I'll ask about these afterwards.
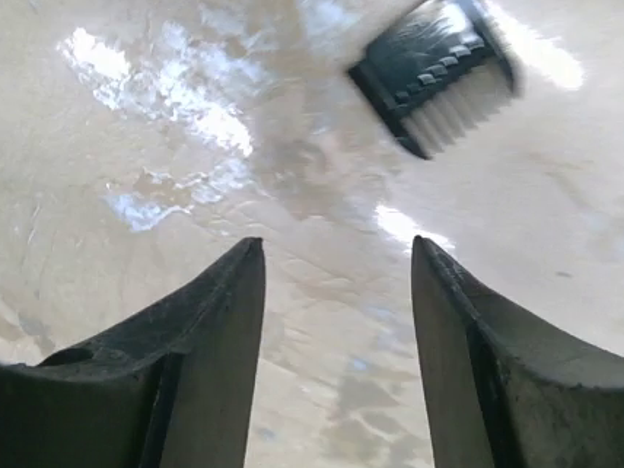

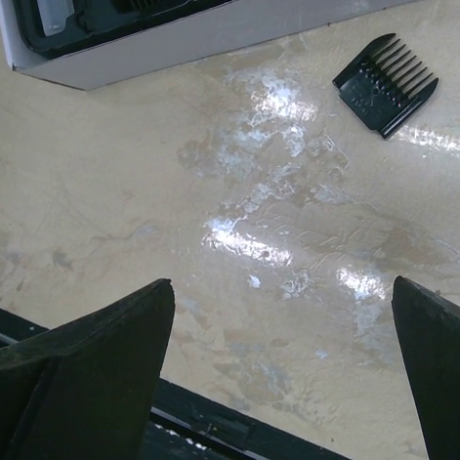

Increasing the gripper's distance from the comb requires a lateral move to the left.
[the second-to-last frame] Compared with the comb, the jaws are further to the left in the image.
